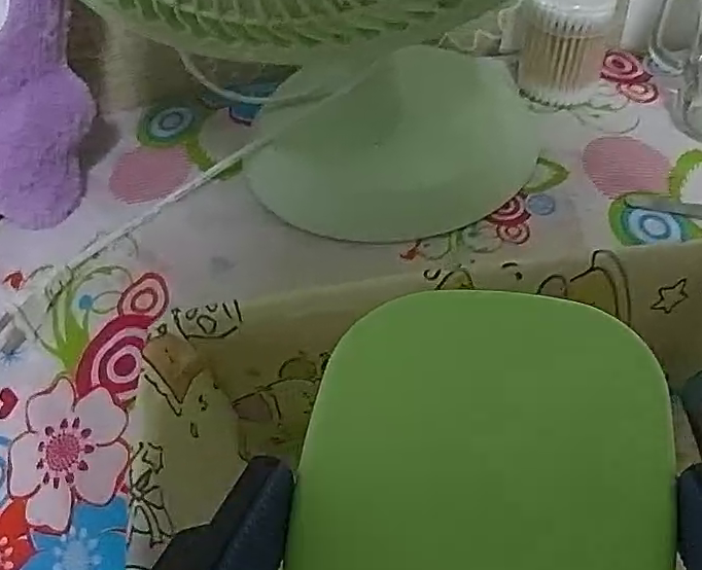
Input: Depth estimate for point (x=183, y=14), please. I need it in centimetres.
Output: 20.9cm.
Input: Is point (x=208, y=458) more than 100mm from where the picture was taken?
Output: Yes.
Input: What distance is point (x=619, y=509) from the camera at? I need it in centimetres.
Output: 10.3cm.
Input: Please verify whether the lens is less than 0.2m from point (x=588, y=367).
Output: Yes.
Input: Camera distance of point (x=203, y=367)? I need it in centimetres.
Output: 18.8cm.
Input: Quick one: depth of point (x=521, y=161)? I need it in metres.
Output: 0.350m.
